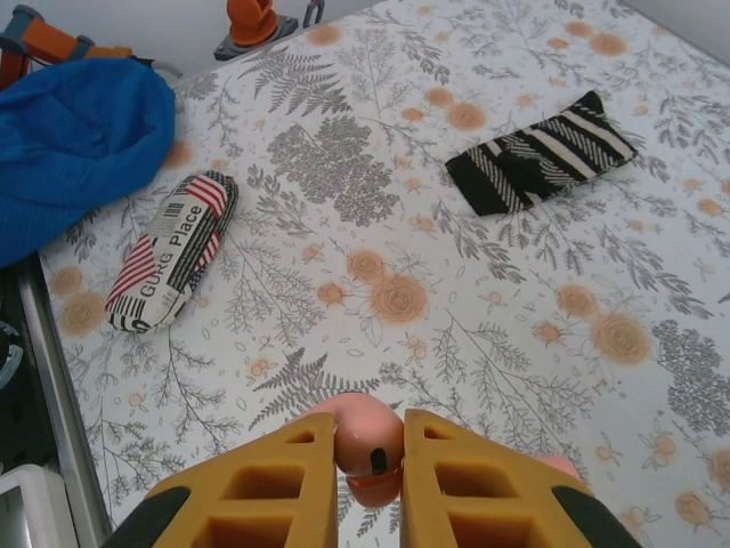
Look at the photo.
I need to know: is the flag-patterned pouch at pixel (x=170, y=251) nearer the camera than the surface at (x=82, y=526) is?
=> no
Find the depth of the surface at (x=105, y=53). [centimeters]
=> about 52 centimeters
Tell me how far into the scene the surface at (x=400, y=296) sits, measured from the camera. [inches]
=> about 15 inches
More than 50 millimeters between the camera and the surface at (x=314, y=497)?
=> yes
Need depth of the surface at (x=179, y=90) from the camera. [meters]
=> about 0.51 meters
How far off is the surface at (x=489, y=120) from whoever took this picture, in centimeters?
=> about 46 centimeters
